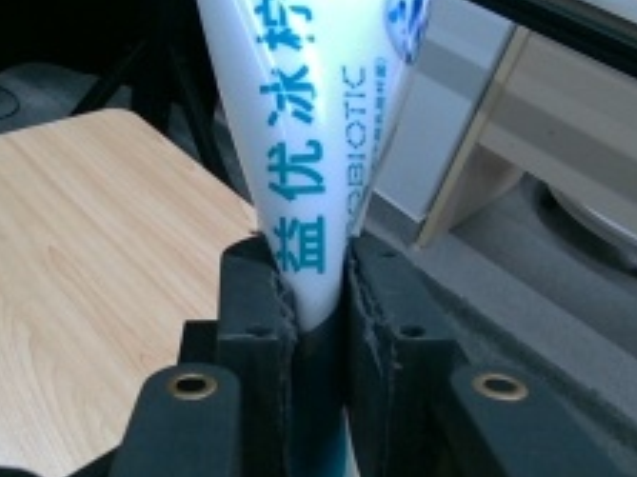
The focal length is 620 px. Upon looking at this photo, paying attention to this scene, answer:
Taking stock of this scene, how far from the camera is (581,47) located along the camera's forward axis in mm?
989

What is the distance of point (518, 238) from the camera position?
6.033 feet

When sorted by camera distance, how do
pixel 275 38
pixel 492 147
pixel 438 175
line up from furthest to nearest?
pixel 438 175
pixel 492 147
pixel 275 38

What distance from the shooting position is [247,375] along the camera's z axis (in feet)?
0.249

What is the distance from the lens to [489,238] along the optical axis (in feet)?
5.909

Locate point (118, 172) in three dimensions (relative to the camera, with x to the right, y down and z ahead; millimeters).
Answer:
(-185, -61, 557)

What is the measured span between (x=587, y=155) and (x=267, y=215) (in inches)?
54.31

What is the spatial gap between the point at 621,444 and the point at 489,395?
145.5cm

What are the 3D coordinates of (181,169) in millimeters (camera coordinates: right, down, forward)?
(-133, -66, 588)

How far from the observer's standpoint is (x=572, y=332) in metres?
1.570

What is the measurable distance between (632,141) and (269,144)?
1353mm

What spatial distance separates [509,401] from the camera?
0.229 ft

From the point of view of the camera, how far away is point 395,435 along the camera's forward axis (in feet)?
0.256

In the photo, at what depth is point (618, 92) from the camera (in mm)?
1268

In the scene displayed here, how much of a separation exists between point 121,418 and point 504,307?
1.341 meters

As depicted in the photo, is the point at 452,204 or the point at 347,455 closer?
the point at 347,455

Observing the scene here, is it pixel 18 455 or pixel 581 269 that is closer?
pixel 18 455

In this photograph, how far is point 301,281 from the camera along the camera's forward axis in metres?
0.093

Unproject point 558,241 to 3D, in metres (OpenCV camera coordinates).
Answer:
(0.690, 0.009, 1.884)

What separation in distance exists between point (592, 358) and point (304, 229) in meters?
1.587

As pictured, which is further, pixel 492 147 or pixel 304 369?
pixel 492 147

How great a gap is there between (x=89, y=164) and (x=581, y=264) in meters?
1.581

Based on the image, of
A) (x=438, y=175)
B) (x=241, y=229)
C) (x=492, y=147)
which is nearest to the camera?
(x=241, y=229)
